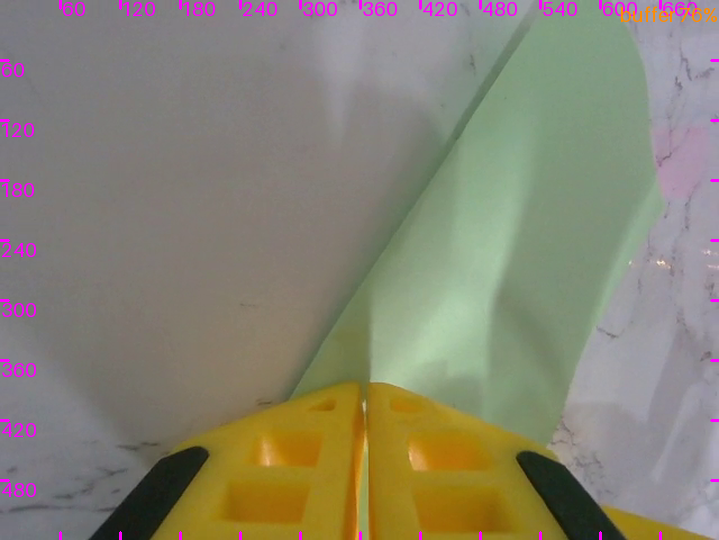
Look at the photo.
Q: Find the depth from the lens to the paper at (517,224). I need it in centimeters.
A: 11.1 cm.
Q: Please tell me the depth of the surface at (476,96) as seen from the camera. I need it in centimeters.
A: 9.3 cm.
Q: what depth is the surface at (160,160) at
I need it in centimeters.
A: 6.2 cm.
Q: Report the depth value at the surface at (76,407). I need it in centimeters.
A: 6.2 cm.
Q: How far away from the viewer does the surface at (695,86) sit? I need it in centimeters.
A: 15.2 cm.
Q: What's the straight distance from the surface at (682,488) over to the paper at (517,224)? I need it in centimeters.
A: 25.6 cm.
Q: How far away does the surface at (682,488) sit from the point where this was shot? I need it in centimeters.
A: 25.9 cm.
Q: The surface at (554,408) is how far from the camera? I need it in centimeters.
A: 14.4 cm.
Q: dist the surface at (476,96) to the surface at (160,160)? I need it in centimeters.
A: 6.6 cm.
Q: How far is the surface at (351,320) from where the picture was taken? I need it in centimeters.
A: 8.7 cm.
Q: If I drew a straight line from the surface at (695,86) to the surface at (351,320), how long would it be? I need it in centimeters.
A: 15.5 cm.
